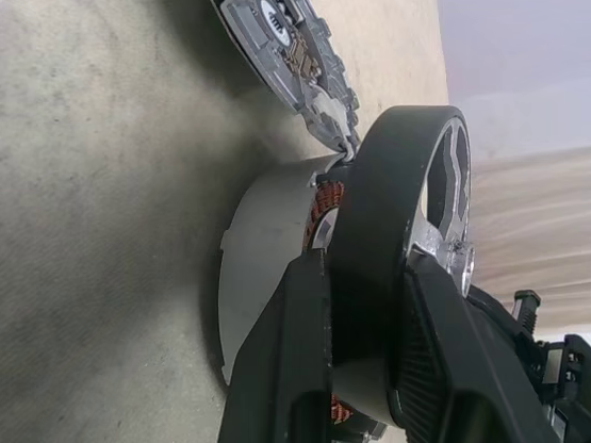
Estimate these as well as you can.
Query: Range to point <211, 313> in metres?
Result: 0.125
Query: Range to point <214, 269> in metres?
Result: 0.128
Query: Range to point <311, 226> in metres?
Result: 0.116
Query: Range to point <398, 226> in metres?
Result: 0.079
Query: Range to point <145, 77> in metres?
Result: 0.111
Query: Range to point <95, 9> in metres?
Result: 0.100
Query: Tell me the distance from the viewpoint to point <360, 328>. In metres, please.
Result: 0.079
